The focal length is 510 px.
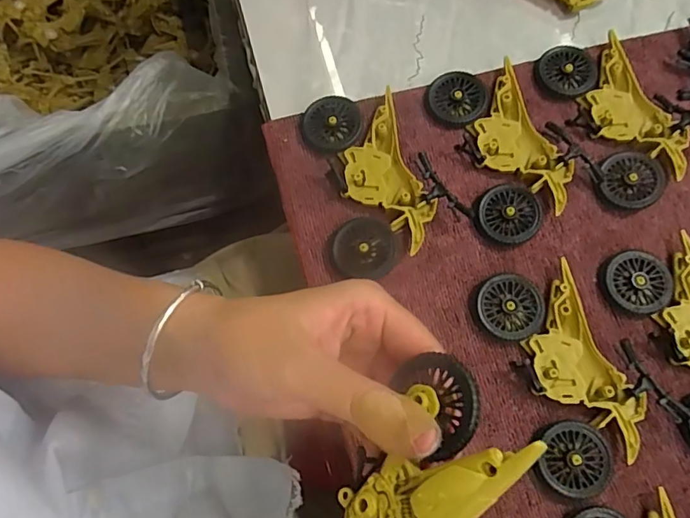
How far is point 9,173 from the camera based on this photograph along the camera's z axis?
42.8 centimetres

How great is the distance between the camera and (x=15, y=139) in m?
0.418

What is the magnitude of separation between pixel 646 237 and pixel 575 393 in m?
0.106

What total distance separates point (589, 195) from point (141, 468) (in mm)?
332

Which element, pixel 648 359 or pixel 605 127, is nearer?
pixel 648 359

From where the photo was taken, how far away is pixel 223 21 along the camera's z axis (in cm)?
46.6

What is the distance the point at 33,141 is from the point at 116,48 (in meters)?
0.293

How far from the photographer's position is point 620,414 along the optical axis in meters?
0.266

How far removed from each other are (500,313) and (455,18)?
0.211 meters

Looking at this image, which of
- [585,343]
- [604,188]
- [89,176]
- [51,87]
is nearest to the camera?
[585,343]

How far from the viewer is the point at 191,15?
25.90 inches

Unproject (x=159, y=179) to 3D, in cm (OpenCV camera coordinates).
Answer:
(-19.7, -8.4, 54.1)

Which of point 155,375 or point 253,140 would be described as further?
point 253,140

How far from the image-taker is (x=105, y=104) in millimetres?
434

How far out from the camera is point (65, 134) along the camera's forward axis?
429 millimetres

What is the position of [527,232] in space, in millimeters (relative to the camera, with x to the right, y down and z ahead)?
(105, -15, 294)

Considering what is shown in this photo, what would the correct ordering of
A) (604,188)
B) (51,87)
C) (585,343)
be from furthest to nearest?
(51,87), (604,188), (585,343)

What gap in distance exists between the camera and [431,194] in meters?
0.295

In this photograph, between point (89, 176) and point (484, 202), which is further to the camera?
point (89, 176)

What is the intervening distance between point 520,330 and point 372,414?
0.449 ft

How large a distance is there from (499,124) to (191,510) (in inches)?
13.04

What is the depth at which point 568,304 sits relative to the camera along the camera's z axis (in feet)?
0.930

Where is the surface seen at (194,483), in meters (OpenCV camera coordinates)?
(-0.109, 0.162, 0.367)
